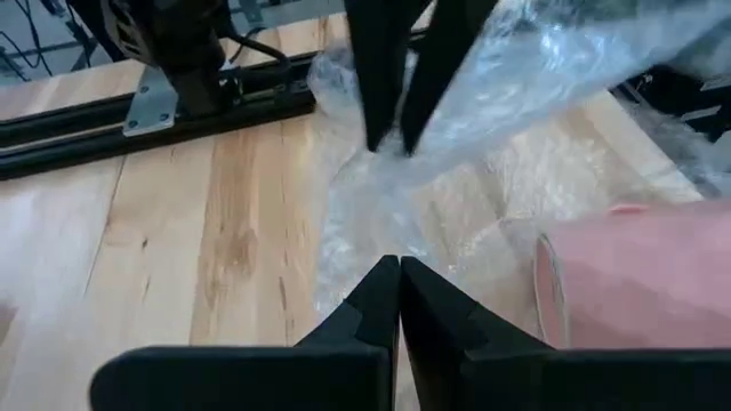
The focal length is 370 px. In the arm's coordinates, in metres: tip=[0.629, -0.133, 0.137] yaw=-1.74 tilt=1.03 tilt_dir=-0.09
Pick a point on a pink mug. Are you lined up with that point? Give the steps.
Pink mug: pixel (640, 280)
Spot straight below the gripper: (419, 386)
Gap right in the image ~ 0.128 m
Gap up in the image ~ 0.042 m
Image right, in the arm's axes = (cos(yaw), sin(yaw)) = (cos(-1.74), sin(-1.74)) = (-0.168, -0.986)
Image up, in the arm's axes = (-sin(yaw), cos(yaw)) = (0.986, -0.168)
Move = gap right * image right + gap up * image up = 0.128 * (-0.168, -0.986) + 0.042 * (0.986, -0.168) = (0.020, -0.133) m
New position = tip + move = (0.629, -0.133) + (0.020, -0.133) = (0.649, -0.266) m
Distance to move = sqrt(0.020**2 + (-0.133)**2) = 0.134 m
Lined up (within 0.02 m)? 0.134 >= 0.02, so no
